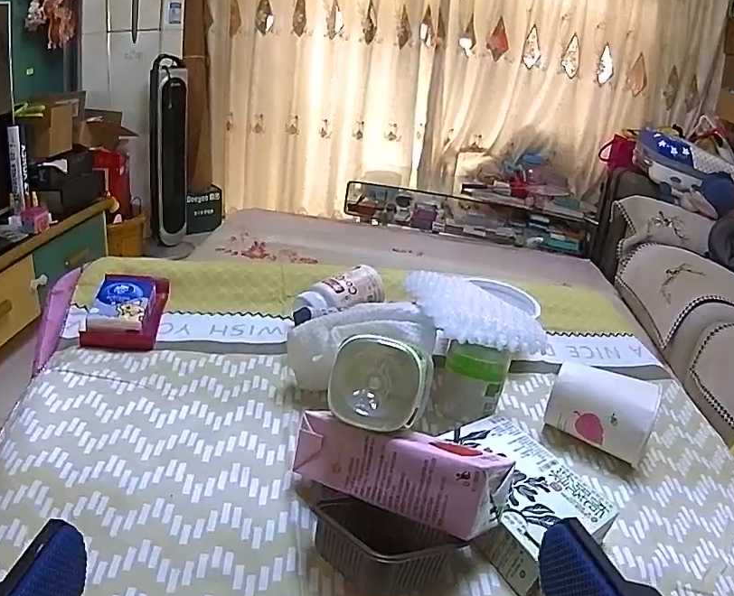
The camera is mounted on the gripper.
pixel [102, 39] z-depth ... 2.3 m
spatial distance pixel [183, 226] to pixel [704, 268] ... 2.3 m
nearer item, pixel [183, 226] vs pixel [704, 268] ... Pixel [704, 268]
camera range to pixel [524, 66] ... 2.8 m
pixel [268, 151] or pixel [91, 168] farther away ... Pixel [268, 151]
